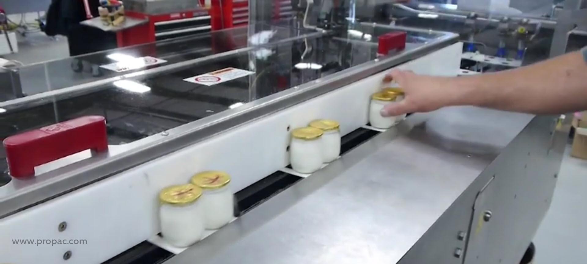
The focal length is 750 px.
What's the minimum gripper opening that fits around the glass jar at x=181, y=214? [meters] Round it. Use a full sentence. The span of the glass jar at x=181, y=214 from edge to edge is 0.06 meters.
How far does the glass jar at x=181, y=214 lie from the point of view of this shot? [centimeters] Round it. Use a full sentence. From the lens, the glass jar at x=181, y=214 is about 108 centimeters away.
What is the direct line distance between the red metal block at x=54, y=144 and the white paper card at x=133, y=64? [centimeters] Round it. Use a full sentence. A string stretched from the red metal block at x=54, y=144 to the white paper card at x=133, y=64 would measure 64 centimeters.
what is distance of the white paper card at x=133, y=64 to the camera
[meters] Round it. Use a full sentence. The distance from the camera to the white paper card at x=133, y=64 is 1.60 meters.
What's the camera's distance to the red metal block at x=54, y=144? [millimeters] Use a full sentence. The depth of the red metal block at x=54, y=144 is 989 millimeters.
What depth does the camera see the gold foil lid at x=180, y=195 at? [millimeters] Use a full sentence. The distance between the lens and the gold foil lid at x=180, y=195 is 1081 millimeters.
